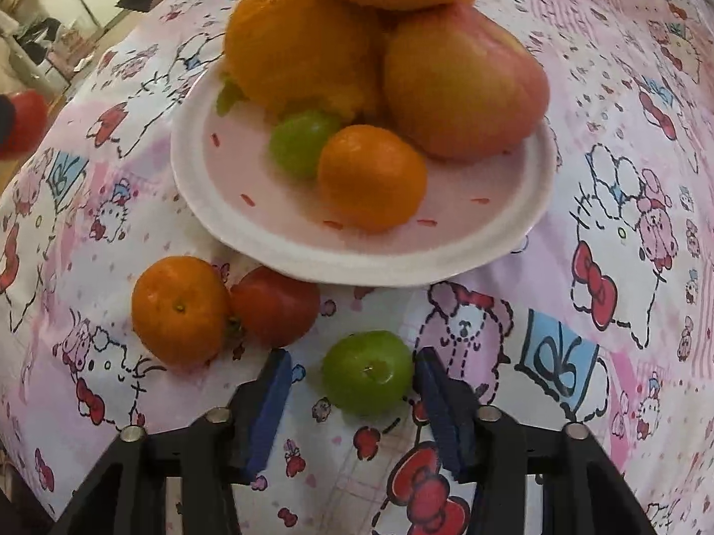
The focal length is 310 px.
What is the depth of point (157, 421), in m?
0.110
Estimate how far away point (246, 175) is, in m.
0.139
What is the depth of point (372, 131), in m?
0.109
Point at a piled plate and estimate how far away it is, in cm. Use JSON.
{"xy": [466, 264], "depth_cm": 10.6}
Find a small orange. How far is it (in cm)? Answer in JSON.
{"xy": [180, 309], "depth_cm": 9.8}
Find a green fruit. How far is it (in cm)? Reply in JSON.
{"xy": [368, 372], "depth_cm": 10.0}
